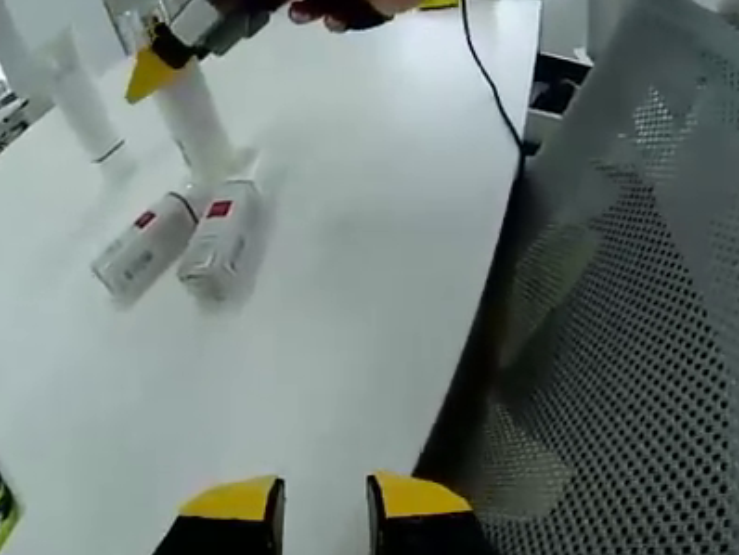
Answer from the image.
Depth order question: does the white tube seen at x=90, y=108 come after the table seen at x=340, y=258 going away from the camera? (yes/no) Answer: yes
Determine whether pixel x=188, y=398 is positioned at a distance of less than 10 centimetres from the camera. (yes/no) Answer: no
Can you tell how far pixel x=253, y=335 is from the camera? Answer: 0.204 metres.
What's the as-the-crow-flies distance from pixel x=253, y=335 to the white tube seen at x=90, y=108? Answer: roughly 0.301 metres
